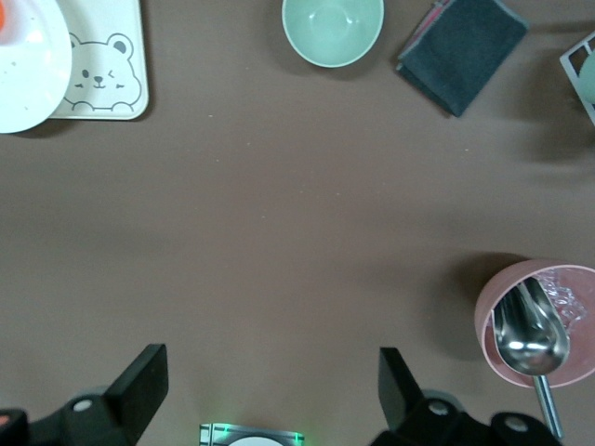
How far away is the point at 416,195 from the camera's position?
1.757 feet

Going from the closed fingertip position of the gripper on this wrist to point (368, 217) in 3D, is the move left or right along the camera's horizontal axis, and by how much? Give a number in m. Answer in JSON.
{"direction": "right", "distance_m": 0.115}

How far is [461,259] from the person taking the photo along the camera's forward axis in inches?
22.17

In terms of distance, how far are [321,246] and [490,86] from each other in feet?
1.076

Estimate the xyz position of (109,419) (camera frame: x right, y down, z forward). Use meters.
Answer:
(-0.054, 0.055, 0.100)

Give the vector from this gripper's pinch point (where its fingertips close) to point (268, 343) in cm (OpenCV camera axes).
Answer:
(-4.3, 14.3, 44.8)

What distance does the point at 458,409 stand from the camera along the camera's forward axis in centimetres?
10.7

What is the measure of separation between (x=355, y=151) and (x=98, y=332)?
20.42 inches

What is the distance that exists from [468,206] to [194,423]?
0.611 m

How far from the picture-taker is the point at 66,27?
0.475 m

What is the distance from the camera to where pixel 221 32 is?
476 mm

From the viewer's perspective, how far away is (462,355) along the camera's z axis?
61.3 centimetres

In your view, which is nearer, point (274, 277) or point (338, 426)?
point (274, 277)

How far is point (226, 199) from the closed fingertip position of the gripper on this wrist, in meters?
0.402

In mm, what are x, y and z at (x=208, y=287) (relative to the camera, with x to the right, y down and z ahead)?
(-148, 102, 583)

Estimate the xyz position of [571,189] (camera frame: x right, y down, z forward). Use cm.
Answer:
(40.3, -5.3, 52.9)

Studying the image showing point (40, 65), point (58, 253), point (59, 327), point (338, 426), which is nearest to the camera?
point (40, 65)

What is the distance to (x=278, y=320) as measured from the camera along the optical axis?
59.8 centimetres

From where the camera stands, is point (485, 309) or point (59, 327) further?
point (59, 327)

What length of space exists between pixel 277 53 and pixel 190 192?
234mm

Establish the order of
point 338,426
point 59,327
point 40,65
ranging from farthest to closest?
1. point 338,426
2. point 59,327
3. point 40,65

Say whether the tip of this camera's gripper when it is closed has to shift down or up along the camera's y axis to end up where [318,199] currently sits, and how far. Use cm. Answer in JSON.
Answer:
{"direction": "up", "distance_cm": 9.7}

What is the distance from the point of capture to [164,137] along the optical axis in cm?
51.6

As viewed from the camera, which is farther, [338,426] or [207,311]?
[338,426]

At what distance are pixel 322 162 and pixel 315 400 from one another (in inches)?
16.77

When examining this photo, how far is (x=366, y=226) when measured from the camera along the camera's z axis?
1.805 feet

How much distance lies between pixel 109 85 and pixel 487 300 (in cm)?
61.4
